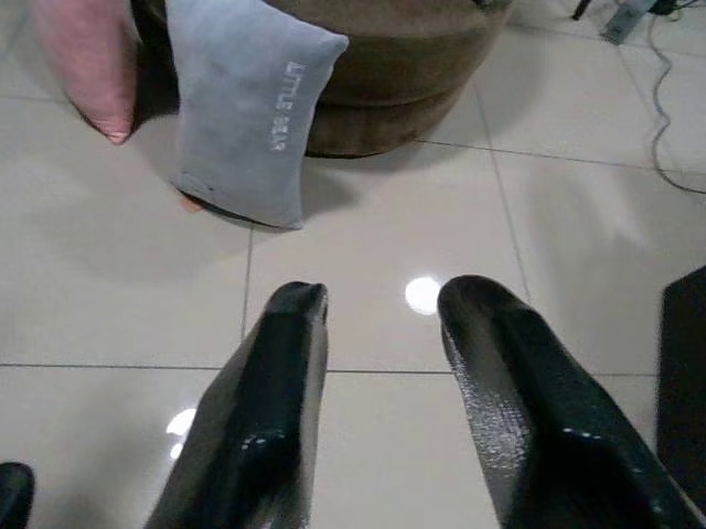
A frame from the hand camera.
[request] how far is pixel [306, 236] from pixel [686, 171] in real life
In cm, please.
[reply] 105.7
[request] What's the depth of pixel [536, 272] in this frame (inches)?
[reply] 37.2
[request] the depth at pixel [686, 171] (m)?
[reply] 1.208
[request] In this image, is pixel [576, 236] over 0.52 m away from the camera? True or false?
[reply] true
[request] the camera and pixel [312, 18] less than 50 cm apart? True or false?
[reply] false
